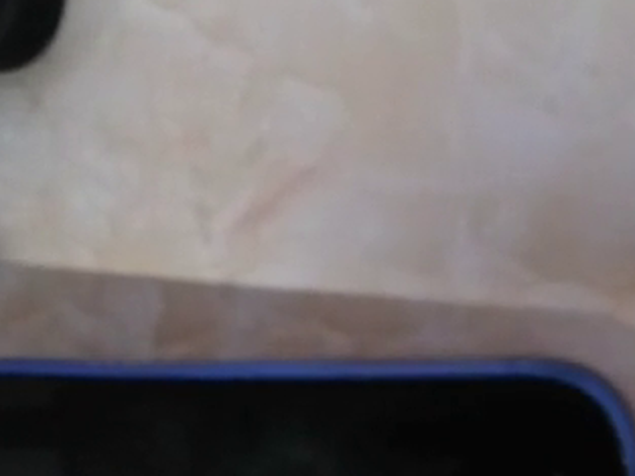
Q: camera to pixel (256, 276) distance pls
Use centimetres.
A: about 16.1 cm
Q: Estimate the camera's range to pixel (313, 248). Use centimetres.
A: about 15.5 cm
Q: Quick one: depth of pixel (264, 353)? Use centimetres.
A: about 16.0 cm
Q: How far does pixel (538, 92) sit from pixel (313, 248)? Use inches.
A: about 1.6 in
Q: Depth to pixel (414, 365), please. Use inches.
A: about 5.2 in
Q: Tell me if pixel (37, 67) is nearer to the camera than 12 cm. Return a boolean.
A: false
